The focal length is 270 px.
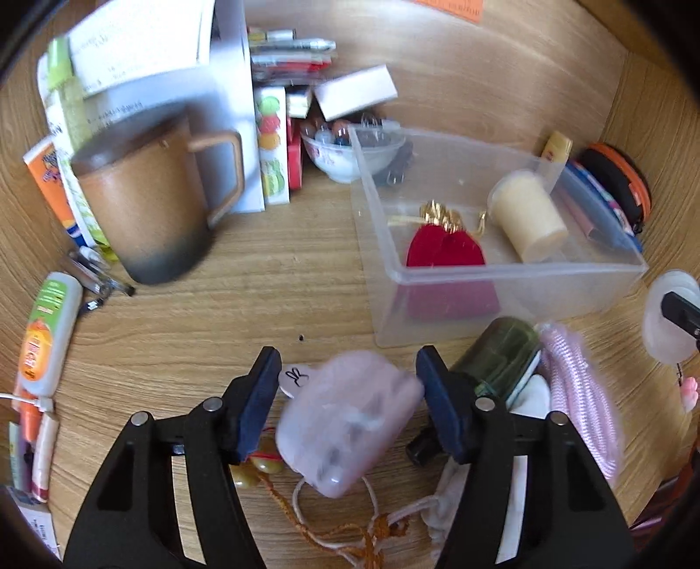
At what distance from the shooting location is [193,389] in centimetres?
13.0

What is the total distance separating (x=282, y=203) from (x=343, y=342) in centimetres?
14.9

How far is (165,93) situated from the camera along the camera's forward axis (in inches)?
4.95

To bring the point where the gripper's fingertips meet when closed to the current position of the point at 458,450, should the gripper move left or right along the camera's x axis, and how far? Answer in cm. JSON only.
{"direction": "right", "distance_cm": 3.2}

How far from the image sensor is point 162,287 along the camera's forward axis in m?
0.17

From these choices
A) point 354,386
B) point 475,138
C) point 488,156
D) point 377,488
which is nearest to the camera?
point 354,386

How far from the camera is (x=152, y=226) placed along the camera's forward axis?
0.441 feet

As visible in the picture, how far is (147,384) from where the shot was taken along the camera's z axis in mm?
125

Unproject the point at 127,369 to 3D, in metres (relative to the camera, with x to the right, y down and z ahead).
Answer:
(-0.150, 0.057, 0.128)

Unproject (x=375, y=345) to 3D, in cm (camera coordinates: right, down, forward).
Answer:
(1.5, 3.8, 16.2)

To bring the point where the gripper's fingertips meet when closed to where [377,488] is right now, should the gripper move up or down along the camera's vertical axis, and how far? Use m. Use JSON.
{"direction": "down", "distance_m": 0.070}

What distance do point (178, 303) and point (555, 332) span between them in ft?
0.82

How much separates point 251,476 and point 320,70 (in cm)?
26.3

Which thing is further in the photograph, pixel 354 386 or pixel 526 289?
pixel 526 289

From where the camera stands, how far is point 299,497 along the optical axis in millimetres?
102

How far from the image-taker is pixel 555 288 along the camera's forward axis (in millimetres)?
127

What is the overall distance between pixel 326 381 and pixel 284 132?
19.1 cm

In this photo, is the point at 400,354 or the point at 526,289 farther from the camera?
the point at 400,354

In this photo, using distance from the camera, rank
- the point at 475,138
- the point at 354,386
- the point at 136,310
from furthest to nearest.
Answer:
the point at 475,138 → the point at 136,310 → the point at 354,386

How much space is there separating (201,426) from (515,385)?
0.14 metres

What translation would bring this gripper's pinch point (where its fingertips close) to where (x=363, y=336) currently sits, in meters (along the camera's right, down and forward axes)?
(0.009, -0.002, 0.034)

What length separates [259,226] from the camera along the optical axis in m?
0.22

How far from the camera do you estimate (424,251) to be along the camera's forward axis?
0.18m

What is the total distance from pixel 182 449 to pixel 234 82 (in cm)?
20.8

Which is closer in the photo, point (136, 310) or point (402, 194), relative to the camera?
point (136, 310)

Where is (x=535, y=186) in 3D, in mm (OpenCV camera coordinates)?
(164, -86, 186)

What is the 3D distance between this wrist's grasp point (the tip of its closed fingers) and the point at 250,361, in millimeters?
62
